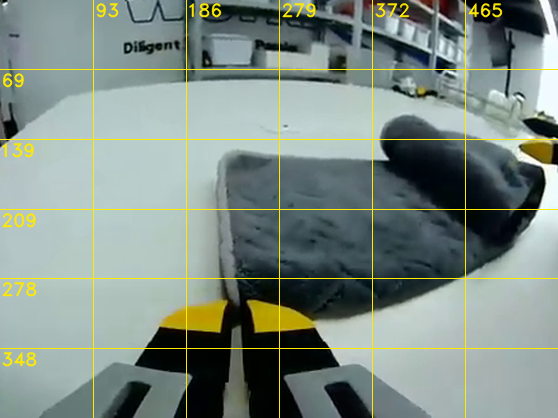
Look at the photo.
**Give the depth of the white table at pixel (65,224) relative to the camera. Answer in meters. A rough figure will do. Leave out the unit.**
0.16

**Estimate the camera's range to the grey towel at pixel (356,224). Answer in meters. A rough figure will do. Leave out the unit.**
0.18

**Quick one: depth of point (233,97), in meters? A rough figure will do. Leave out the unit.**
0.59

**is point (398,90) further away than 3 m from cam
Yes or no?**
no

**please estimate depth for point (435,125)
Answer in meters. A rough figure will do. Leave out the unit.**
0.59

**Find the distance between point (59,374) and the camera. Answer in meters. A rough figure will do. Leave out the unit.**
0.07

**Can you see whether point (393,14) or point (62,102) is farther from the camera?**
point (393,14)

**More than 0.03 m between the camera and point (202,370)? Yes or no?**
yes

